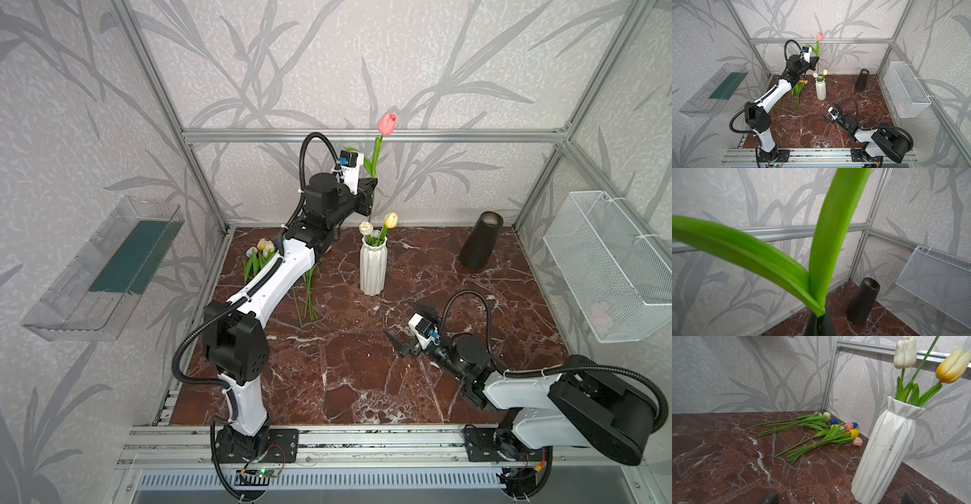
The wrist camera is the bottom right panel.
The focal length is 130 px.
Prompt: In this picture, the white ribbed vase near (884, 452) is left of the gripper or right?
Response: Right.

Prompt: Give me the in-plane correction for aiming the gripper at the white tulip near (905, 352). (in centimetres)
Response: 11.0 cm to the right and 9.6 cm up.

Prompt: What left-right and up-down translation of the end effector aligns it with the yellow tulip near (952, 366), leaving depth alone in centimetres?
Response: 17.9 cm to the right and 7.8 cm up.

